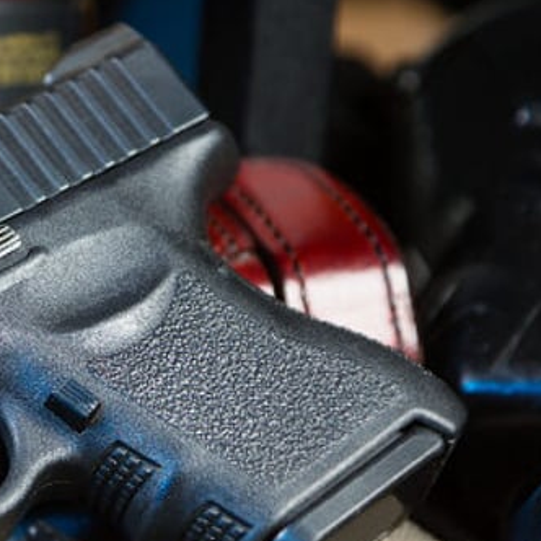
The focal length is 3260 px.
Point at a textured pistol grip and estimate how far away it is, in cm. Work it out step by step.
Position in the image: (256, 434)
Edge pixels: (109, 450), (458, 421)
Span in pixels = √((458 - 109)² + (450 - 421)²) = 350 px
True span ≈ 6.3 cm
Depth = focal length × true span / span in pixels = 3260 × 6.3 / 350 = 58.7 cm
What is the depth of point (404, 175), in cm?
76.5
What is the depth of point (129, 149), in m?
0.611
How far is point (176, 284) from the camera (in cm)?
59.9
